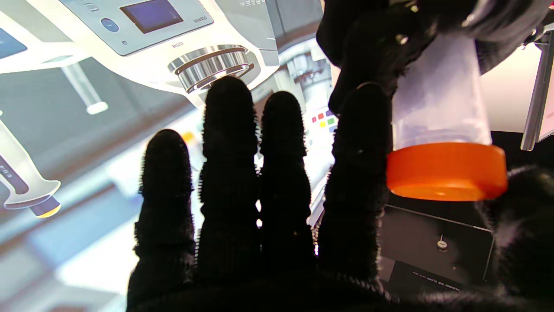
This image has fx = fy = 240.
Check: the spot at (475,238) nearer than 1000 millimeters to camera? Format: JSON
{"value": false}
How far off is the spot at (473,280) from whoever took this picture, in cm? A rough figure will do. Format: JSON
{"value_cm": 245}
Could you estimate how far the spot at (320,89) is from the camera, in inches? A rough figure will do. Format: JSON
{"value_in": 50}
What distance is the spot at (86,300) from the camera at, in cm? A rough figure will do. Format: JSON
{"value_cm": 48}
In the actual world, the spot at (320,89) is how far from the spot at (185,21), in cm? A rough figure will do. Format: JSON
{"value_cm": 80}
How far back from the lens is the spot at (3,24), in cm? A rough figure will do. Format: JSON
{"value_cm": 38}
